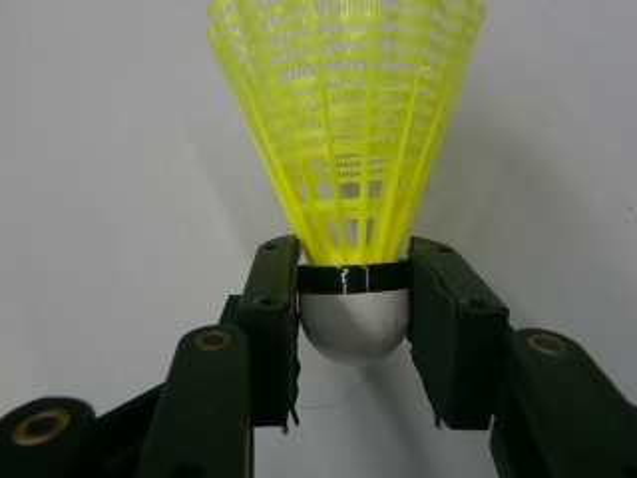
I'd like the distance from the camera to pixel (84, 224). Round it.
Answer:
Close to 0.16 m.
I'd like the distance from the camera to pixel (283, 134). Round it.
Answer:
Close to 0.08 m.
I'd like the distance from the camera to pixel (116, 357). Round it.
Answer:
Close to 0.14 m.
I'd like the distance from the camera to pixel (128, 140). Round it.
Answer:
Close to 0.16 m.
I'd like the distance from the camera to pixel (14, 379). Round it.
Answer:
Close to 0.14 m.
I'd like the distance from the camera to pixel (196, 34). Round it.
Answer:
Close to 0.17 m.
